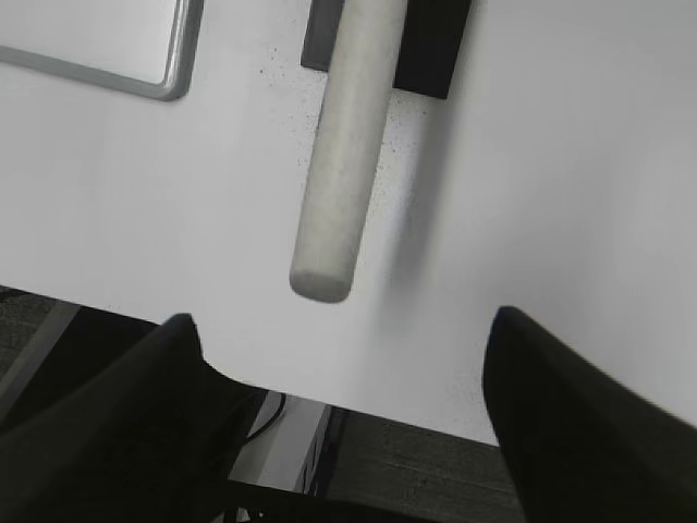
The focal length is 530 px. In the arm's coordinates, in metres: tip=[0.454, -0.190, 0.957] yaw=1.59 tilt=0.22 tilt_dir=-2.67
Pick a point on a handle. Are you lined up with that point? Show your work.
Handle: at (371, 27)
Going straight down, the gripper lands at: (354, 301)
Offset right in the image ≈ 0.003 m
Offset up in the image ≈ 0.075 m
Image right, in the arm's axes = (cos(yaw), sin(yaw)) = (cos(1.59), sin(1.59)) = (-0.019, 1.000)
Image up, in the arm's axes = (-sin(yaw), cos(yaw)) = (-1.000, -0.019)
Move = offset right × image right + offset up × image up = 0.003 × (-0.019, 1.000) + 0.075 × (-1.000, -0.019) = (-0.075, 0.002) m
Goal = tip + move = (0.454, -0.190) + (-0.075, 0.002) = (0.379, -0.188) m
Length of the move = √((-0.075)² + 0.002²) = 0.075 m
Lined up (within 0.02 m)? 0.075 ≥ 0.02, so no
